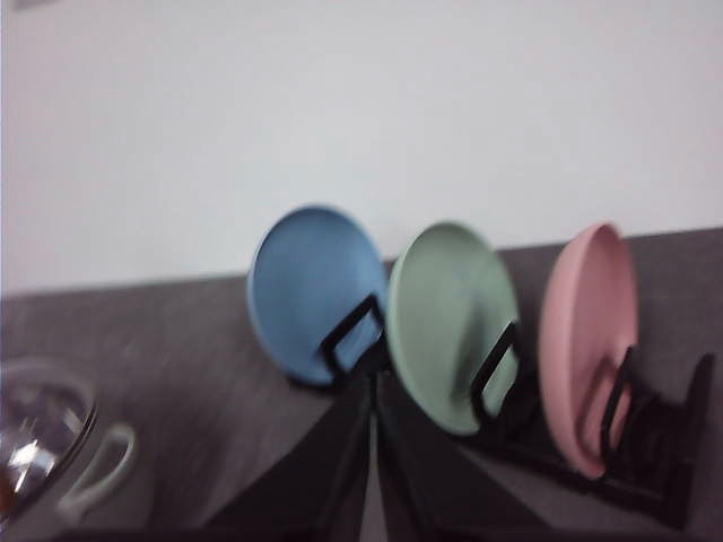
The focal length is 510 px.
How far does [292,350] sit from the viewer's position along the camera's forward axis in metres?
0.543

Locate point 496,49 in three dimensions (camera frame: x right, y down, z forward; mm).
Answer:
(156, -276, 642)

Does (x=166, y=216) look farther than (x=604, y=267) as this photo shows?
Yes

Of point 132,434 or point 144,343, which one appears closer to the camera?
point 132,434

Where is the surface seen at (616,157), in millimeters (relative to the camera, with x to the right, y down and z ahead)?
(327, -150, 686)

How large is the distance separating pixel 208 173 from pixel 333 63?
268mm

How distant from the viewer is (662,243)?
708 mm

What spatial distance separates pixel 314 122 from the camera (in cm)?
73.1

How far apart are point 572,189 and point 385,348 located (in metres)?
0.355

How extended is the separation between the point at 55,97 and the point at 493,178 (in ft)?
2.196

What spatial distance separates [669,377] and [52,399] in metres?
0.594

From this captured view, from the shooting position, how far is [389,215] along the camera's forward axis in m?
0.788

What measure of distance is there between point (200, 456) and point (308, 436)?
1.652 ft

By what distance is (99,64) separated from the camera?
0.743m

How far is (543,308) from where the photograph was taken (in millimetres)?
353

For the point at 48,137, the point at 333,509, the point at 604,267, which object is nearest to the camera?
the point at 333,509

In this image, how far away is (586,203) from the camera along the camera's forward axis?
0.727 metres

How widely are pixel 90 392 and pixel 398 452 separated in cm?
44.0

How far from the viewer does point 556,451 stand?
0.452 m

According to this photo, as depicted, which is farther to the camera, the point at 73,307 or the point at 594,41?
the point at 73,307

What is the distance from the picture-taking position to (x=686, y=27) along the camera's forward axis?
1.956ft

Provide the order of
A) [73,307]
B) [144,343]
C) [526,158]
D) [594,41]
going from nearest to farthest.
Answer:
[594,41], [526,158], [144,343], [73,307]

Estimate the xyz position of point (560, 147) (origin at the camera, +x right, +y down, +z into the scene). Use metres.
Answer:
(0.255, -0.165, 0.691)
